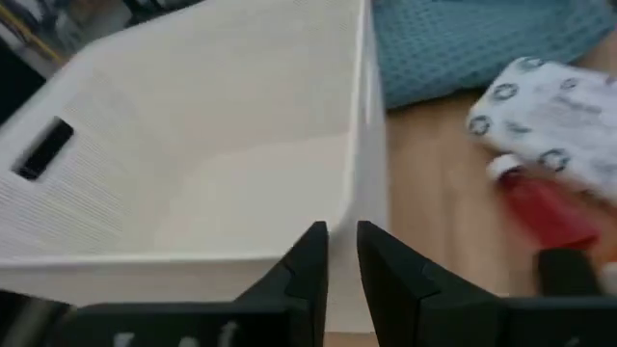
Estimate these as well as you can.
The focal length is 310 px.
Find the distance between the spot at <211, 213> and the camera.
approximately 15.1 in
What's the camera's distance to the spot at <290, 191>?
approximately 14.5 in
Would you say the spot at <576, 55> lies more than 12 in from where the camera is? (yes/no)
yes
In this picture, how far from the camera is the spot at <438, 146>?
approximately 15.6 in
Estimate depth: the spot at <326, 191>.
approximately 13.9 in
